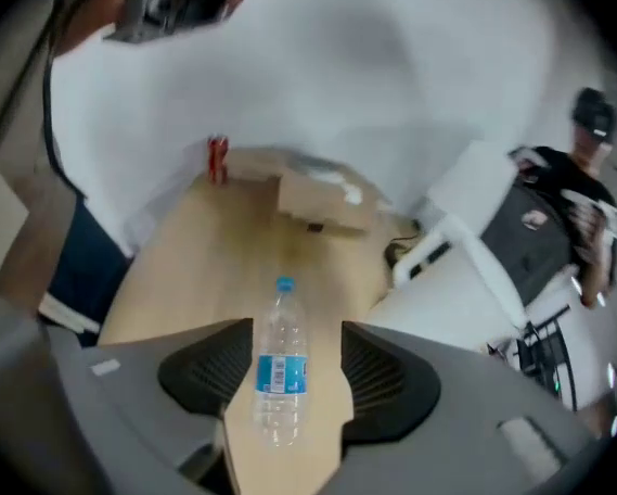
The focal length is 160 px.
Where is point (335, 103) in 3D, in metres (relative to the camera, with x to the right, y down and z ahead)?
(0.086, -0.417, 0.384)

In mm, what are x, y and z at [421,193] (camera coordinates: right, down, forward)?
(514, -239, 652)

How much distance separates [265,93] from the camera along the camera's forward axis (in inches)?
13.29

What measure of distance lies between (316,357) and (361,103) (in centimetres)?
65.0

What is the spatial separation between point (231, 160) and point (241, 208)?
132 millimetres

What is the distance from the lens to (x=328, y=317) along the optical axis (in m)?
0.306

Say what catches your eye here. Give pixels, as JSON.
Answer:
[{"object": "clear plastic bottle", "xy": [280, 365]}]

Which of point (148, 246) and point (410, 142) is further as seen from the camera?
point (410, 142)

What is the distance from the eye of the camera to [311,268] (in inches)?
14.48

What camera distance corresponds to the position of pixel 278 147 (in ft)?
1.495

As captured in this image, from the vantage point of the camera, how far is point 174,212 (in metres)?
0.345

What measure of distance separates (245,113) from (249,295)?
1.587 feet

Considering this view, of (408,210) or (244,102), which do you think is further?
(408,210)

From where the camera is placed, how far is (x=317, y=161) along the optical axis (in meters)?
0.509

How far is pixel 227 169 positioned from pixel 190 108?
22.5 centimetres

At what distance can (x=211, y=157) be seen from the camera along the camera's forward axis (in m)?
0.406

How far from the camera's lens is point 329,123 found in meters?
0.425

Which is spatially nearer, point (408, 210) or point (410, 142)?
point (410, 142)
